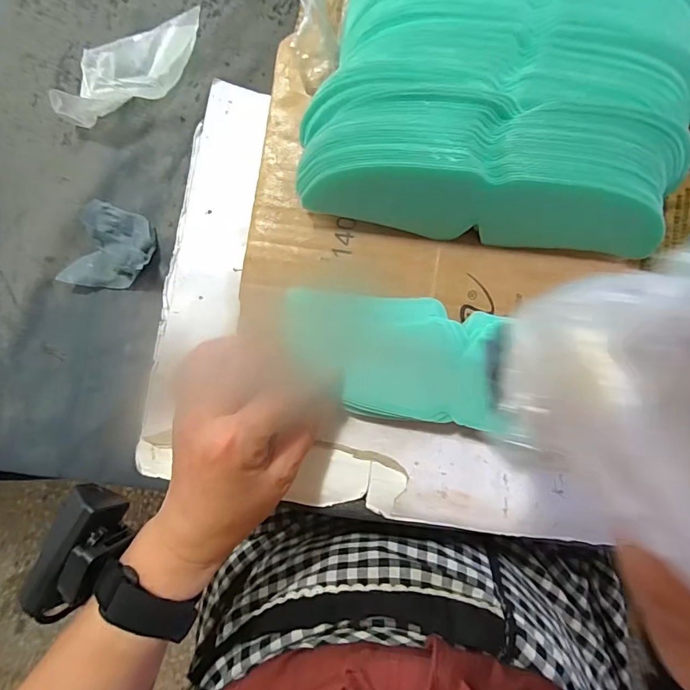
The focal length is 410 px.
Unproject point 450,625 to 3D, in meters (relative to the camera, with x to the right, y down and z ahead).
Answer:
(0.073, 0.195, 0.302)

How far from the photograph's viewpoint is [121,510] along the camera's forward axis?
11.03 inches

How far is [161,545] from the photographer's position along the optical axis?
0.255 meters

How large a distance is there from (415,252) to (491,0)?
16.4 cm

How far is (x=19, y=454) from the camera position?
12.08 inches

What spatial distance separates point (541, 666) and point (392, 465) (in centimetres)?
17.0

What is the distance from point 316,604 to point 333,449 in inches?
4.47

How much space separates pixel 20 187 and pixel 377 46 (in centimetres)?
28.4

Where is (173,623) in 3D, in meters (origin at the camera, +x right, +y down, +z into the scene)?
(-0.100, 0.160, 0.248)

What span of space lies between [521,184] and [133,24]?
12.67 inches

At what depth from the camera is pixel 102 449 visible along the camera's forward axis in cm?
31.6

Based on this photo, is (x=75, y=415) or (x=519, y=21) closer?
(x=519, y=21)

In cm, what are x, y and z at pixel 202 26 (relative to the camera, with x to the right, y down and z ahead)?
(-11.2, -25.0, 30.8)

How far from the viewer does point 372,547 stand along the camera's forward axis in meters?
0.347

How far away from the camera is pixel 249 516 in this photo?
256 mm

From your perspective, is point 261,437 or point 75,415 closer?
point 261,437

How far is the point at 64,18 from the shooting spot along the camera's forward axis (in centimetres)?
30.9

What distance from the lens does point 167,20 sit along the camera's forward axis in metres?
0.310

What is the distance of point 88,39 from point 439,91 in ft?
0.926

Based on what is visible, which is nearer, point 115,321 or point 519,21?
point 519,21

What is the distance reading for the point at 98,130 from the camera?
0.309 m
